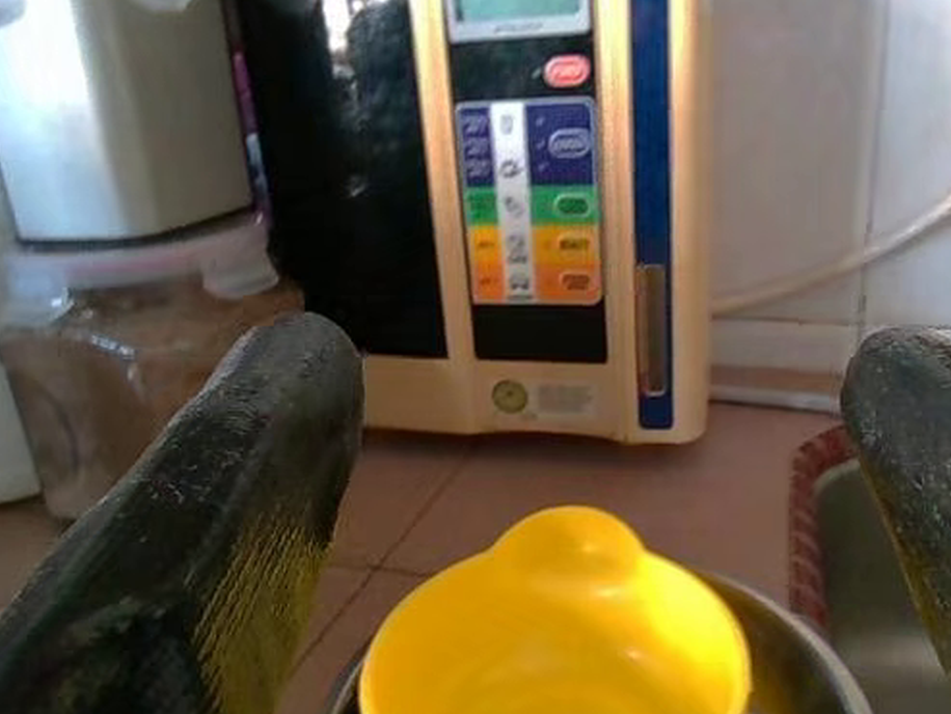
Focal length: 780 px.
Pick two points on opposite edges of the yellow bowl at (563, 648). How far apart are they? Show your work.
Real size ≈ 10.7 cm
Edge pixels: (371, 648), (745, 648)
Size in pixels = 745 − 371 = 374 px
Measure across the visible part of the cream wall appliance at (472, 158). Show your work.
Real size ≈ 23.1 cm
Edge pixels: (263, 158), (706, 158)
Size in pixels = 706 − 263 = 443 px
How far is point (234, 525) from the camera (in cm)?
6.4
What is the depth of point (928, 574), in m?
0.082
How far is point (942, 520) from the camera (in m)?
0.079
